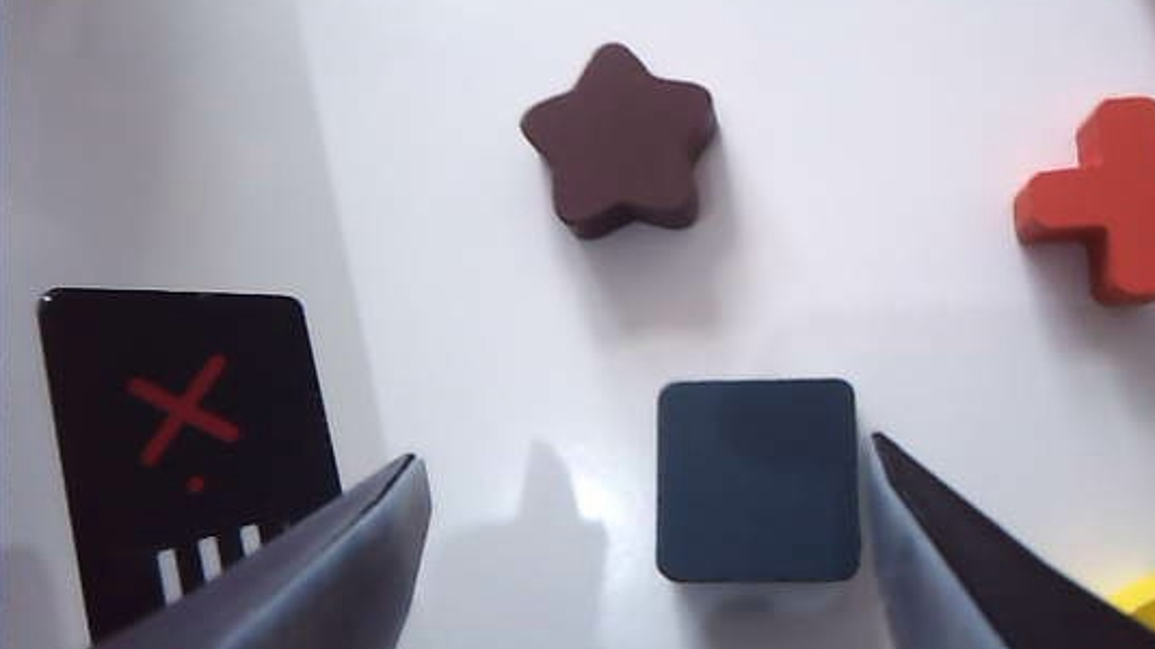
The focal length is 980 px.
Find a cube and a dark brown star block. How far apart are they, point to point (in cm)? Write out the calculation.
Cube: at (760, 477), depth ≈ 15.5 cm
Dark brown star block: at (619, 137), depth ≈ 16.6 cm
Offset in the image plane ≈ 6.0 cm
Depth offset = 16.6 − 15.5 = 1.1 cm
Total distance = √(offset in the image plane² + depth offset²) = √(6.0² + 1.1²) = 6.1 cm
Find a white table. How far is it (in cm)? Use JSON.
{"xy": [861, 44], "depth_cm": 17.6}
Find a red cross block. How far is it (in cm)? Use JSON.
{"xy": [1132, 200], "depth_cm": 15.7}
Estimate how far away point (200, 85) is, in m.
0.233
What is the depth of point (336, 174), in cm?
18.3
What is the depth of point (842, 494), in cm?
15.3
